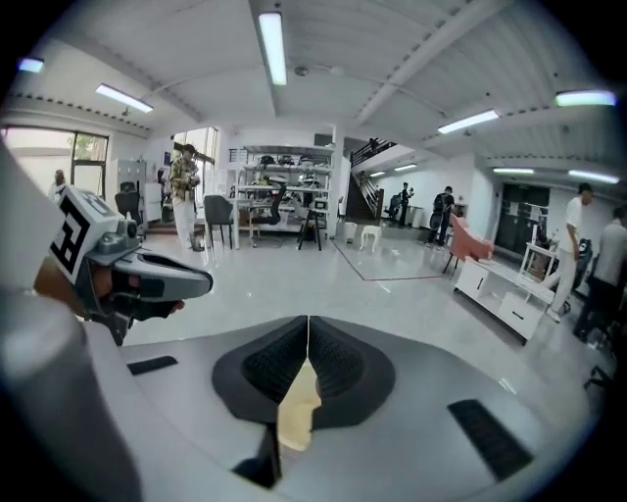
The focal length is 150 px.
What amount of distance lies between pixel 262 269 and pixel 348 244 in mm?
1816

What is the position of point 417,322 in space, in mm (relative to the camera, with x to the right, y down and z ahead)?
(820, 587, 910)

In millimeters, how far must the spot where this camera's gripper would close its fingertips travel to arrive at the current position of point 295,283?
1334

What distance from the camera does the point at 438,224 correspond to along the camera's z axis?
115.02 inches

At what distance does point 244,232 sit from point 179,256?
1.64 meters

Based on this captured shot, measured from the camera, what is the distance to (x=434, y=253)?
267.7cm

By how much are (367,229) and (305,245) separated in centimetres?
113.1

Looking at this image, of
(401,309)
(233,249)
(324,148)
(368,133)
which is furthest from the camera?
(368,133)

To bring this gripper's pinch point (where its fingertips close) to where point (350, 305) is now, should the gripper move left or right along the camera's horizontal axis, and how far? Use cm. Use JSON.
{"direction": "right", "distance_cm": 32.6}

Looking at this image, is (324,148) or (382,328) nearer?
(382,328)

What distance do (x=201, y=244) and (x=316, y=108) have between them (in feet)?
11.83

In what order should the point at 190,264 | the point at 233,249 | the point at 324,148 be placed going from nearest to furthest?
1. the point at 190,264
2. the point at 233,249
3. the point at 324,148

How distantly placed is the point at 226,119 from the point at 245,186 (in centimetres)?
202.9

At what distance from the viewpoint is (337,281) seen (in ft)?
4.85

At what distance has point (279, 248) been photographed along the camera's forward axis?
2379 mm

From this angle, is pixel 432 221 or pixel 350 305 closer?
pixel 350 305

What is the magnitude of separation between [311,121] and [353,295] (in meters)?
3.66

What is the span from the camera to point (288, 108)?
255.3cm

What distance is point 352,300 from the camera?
1188mm

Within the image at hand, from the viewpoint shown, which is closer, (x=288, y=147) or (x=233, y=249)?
(x=233, y=249)

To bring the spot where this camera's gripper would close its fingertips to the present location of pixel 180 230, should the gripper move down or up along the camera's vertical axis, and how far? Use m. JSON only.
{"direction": "up", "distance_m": 0.286}

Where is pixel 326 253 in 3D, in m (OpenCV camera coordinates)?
(0.250, 0.125, 2.299)

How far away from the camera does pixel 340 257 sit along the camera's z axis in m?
2.15

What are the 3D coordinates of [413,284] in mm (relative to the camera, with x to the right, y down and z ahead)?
(1171, 447, 1448)

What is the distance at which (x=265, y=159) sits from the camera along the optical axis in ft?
8.53

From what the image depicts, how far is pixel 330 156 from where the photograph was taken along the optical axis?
3.04 meters

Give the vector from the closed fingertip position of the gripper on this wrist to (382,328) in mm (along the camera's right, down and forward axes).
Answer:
(500, 520, 770)
